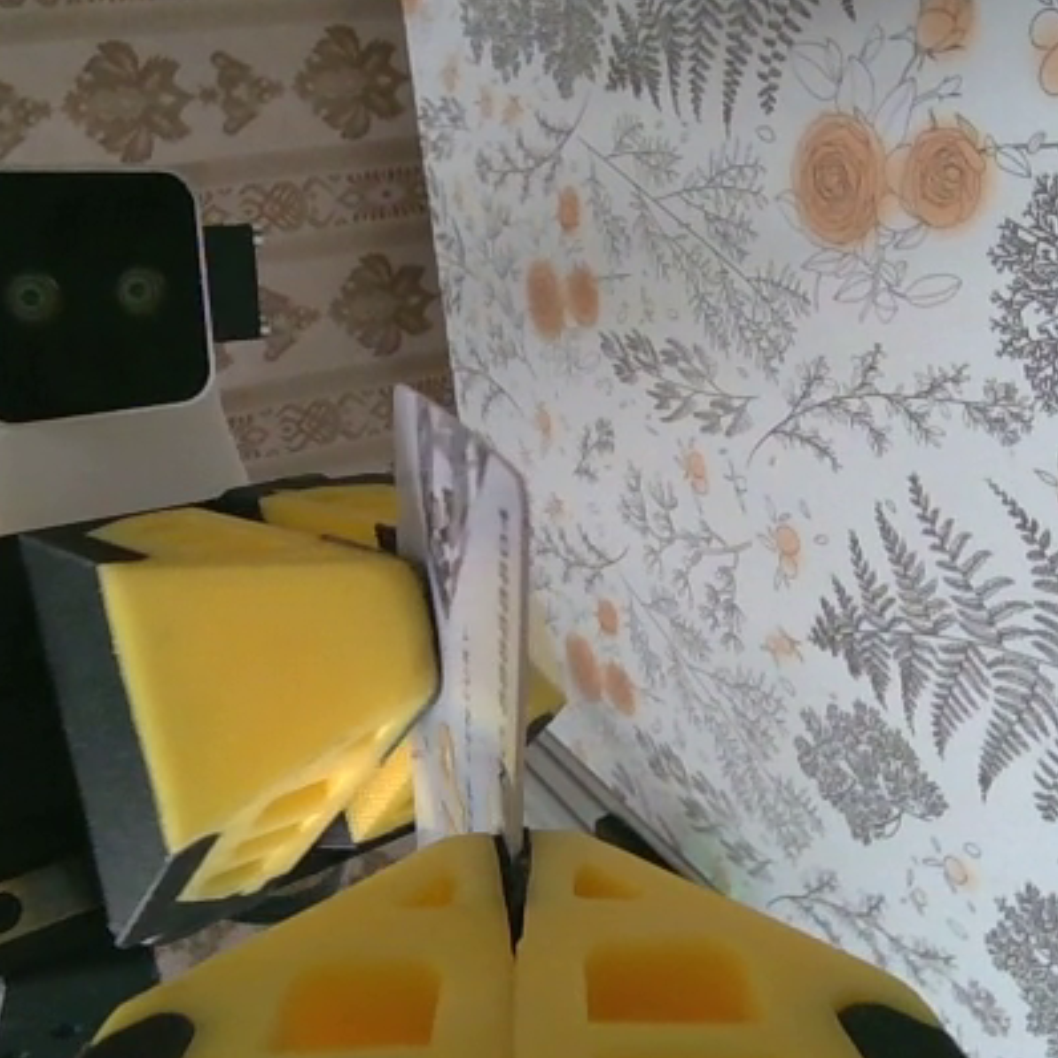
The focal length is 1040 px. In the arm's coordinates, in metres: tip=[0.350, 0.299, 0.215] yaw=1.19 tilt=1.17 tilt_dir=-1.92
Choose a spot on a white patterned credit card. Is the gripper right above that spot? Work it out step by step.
White patterned credit card: at (461, 596)
Going straight down, the gripper lands: right of the picture
Gap right in the picture ≈ -0.022 m
Gap up in the picture ≈ 0.017 m
Picture right, in the arm's axes = (cos(yaw), sin(yaw)) = (cos(1.19), sin(1.19)) = (0.372, 0.928)
Picture up, in the arm's axes = (-sin(yaw), cos(yaw)) = (-0.928, 0.372)
Move = gap right * picture right + gap up * picture up = -0.022 * (0.372, 0.928) + 0.017 * (-0.928, 0.372) = (-0.024, -0.014) m
Goal = tip + move = (0.350, 0.299) + (-0.024, -0.014) = (0.326, 0.285) m
Length of the move = sqrt((-0.024)^2 + (-0.014)^2) = 0.028 m
Lined up (within 0.02 m)? 0.028 >= 0.02, so no
